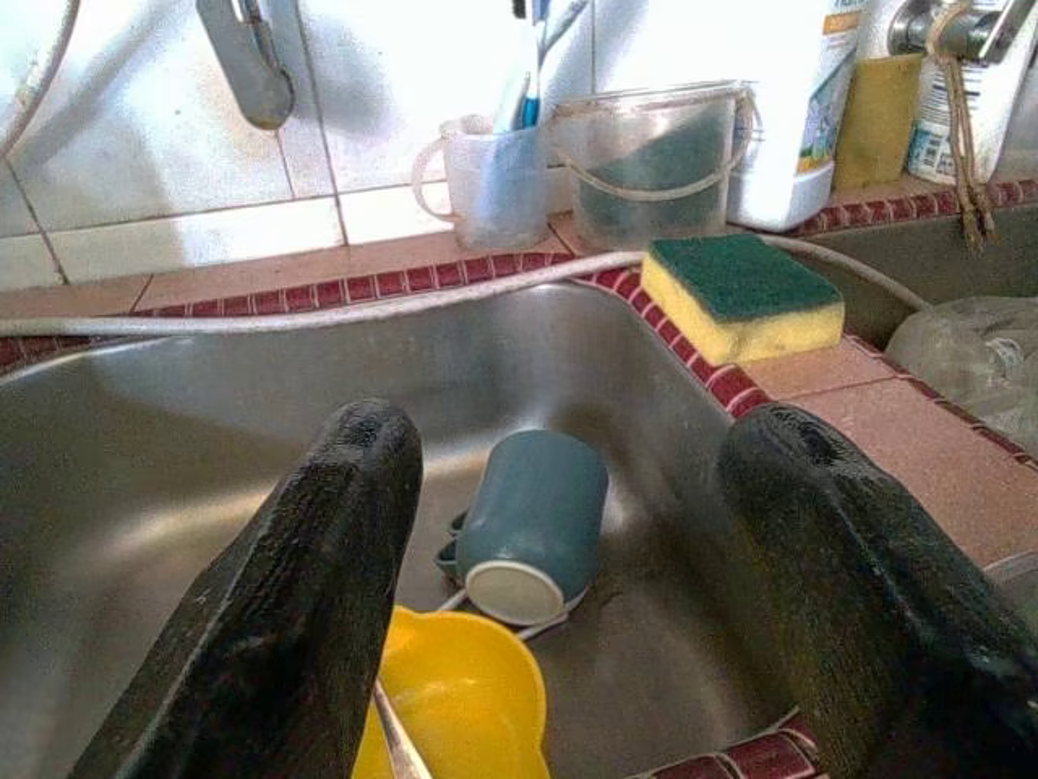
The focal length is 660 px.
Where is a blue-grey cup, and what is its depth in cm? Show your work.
Location: (532, 521)
Edge pixels: (473, 498), (597, 559)
Apparent span = √((597 − 473)² + (559 − 498)²) = 138 px
True span ≈ 7.9 cm
Distance from the camera = focal length × true span ÷ apparent span = 660 × 7.9 ÷ 138 = 37.8 cm
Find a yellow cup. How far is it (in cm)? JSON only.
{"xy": [459, 708], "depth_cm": 31.5}
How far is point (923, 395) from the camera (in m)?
0.28
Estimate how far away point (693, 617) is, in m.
0.35
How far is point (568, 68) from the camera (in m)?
0.45
